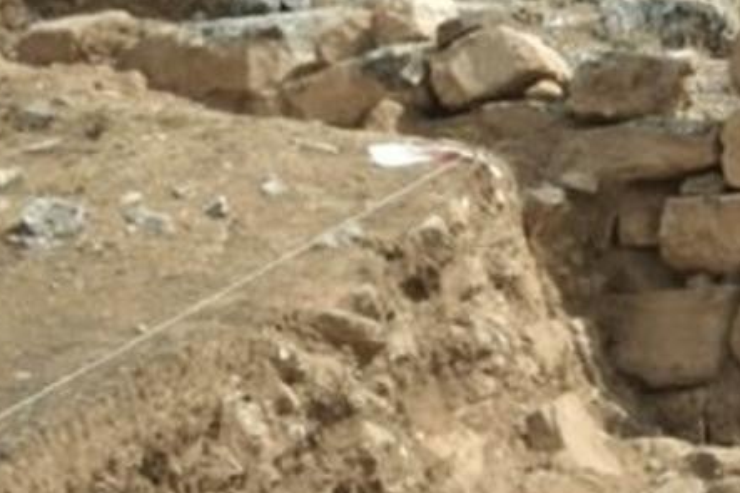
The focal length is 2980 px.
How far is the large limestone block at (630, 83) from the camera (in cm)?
864.8
